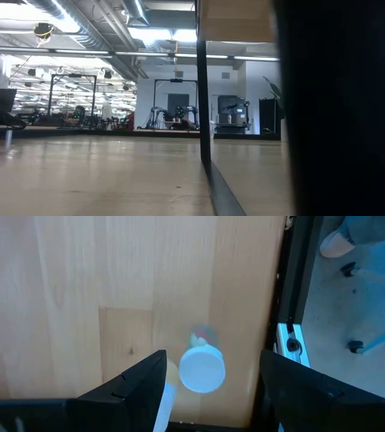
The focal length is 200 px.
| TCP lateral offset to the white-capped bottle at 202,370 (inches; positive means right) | -0.2 |
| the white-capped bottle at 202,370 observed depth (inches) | 4.4 |
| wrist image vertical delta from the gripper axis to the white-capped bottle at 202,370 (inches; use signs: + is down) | 0.3 |
